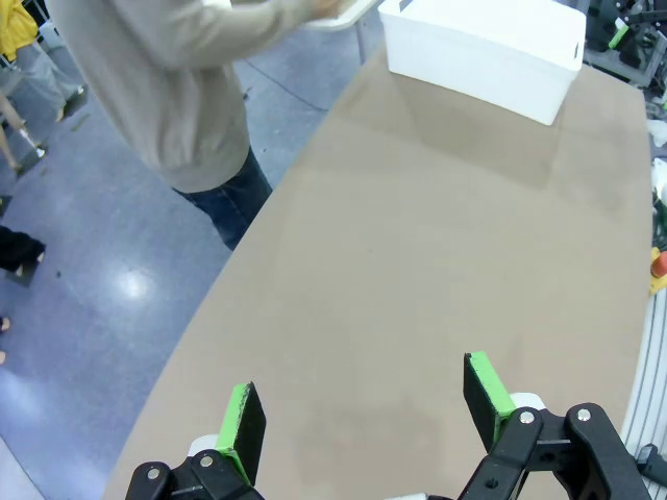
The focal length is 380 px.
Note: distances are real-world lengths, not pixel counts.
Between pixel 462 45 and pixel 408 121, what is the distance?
16.8 cm

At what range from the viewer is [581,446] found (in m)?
0.072

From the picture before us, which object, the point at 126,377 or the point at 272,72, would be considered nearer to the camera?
the point at 126,377

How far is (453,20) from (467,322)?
0.622m

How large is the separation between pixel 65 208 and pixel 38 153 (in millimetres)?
936

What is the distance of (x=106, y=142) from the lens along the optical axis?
2.062 m

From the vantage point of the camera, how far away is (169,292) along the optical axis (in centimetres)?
153.7

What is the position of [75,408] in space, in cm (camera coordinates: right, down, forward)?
(-121.7, 63.2, 134.7)

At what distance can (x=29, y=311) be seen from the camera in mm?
1588

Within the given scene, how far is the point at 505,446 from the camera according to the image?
0.074 meters

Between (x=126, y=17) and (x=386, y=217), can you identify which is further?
(x=386, y=217)

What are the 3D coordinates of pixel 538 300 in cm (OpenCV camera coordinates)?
(26.4, 3.9, 45.7)

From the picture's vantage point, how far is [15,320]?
5.166 feet

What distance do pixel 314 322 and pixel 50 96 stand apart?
9.943 feet

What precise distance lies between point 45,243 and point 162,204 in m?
0.881

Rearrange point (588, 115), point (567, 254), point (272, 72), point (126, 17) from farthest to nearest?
point (272, 72)
point (588, 115)
point (567, 254)
point (126, 17)

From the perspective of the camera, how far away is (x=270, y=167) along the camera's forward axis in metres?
1.789

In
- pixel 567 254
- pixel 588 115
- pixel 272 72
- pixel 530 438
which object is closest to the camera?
pixel 530 438

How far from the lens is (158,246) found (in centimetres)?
164.5

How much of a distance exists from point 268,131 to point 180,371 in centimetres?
168.4

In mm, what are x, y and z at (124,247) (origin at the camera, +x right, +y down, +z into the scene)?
(-1081, -118, 1670)

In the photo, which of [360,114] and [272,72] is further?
[272,72]

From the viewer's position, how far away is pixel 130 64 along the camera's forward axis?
0.414 metres
